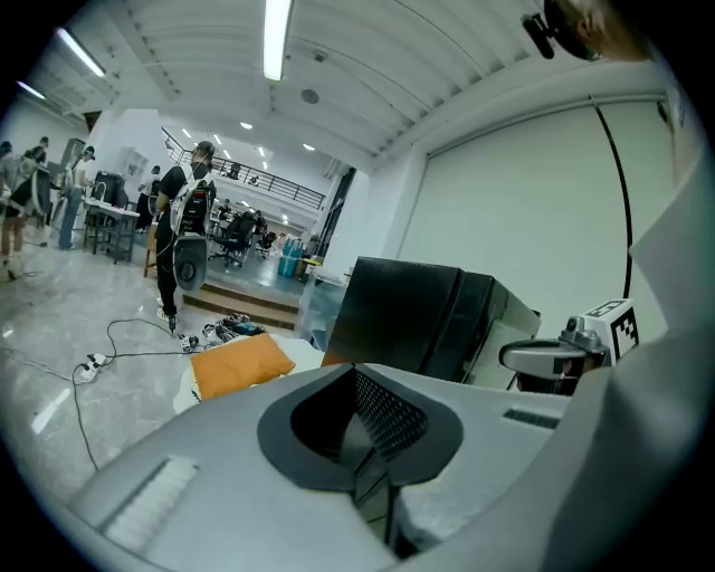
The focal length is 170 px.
The z-distance from the camera to the dark cabinet at pixel (413, 317) is 0.8 ft.
How much farther the spot at (360, 135) is than the spot at (431, 322) from the camera: 6.0 ft.
The segment joining the spot at (360, 135) and the dark cabinet at pixel (413, 317) has a length of 9.4 ft.
Relative to the camera, the spot at (237, 301) sits at a depth of 6.3 ft.
Measured from the camera, the spot at (203, 337) is 3.8 ft away.
Of the spot at (450, 196) and the spot at (295, 268), the camera is farther from the spot at (295, 268).
Seen from the camera, the spot at (310, 129) lies at a depth of 6.8 ft.
